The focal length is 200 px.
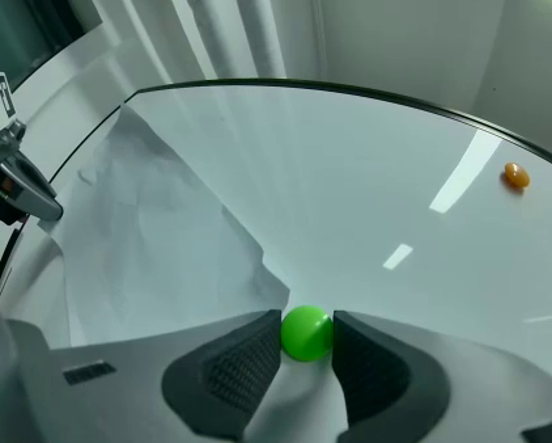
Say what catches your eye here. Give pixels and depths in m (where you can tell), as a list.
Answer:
- small round green magnet (304, 330): 0.102 m
- small orange magnet (514, 177)

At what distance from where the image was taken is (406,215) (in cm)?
12.3

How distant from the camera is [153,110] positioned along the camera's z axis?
34.6 centimetres

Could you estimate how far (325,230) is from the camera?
135 mm

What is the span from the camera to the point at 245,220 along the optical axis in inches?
6.21

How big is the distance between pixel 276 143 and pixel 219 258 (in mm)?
123

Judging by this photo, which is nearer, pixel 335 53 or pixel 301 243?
pixel 301 243

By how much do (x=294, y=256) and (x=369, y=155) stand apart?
11.0cm

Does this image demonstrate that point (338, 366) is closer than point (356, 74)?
Yes

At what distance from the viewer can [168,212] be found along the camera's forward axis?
0.184 metres

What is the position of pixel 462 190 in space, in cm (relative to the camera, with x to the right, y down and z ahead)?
(14.9, -2.3, 11.7)

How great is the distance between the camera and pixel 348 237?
128 mm

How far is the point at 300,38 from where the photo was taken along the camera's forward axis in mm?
1108

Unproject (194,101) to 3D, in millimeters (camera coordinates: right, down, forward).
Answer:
(-147, -204, 303)

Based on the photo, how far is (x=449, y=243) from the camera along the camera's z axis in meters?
0.104

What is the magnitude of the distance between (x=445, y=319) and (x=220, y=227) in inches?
6.72

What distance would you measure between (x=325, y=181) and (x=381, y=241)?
0.066 m

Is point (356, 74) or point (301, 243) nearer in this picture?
point (301, 243)
